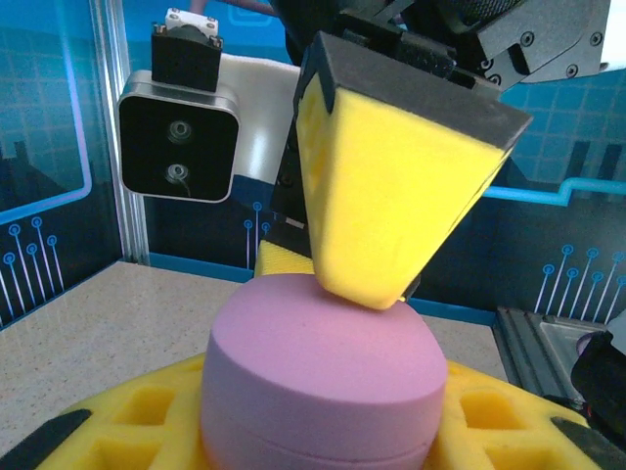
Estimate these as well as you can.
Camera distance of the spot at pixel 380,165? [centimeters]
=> 6.7
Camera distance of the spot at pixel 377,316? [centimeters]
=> 6.9
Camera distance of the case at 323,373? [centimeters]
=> 4.8
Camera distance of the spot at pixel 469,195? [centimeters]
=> 6.7
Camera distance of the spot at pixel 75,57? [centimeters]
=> 62.1
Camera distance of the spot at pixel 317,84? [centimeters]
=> 8.7
